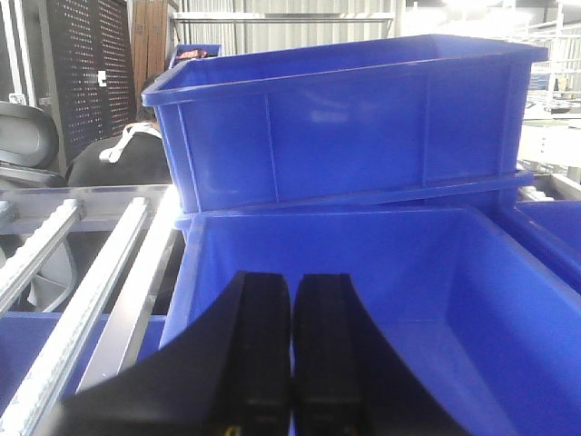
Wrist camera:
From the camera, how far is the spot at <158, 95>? Approx. 19.6 inches.
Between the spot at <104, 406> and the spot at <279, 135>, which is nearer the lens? The spot at <104, 406>.
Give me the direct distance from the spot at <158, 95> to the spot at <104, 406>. Approx. 18.4 inches.
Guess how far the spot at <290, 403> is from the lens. Approx. 3.0 inches.
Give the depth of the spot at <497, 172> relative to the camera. Approx. 22.8 inches.
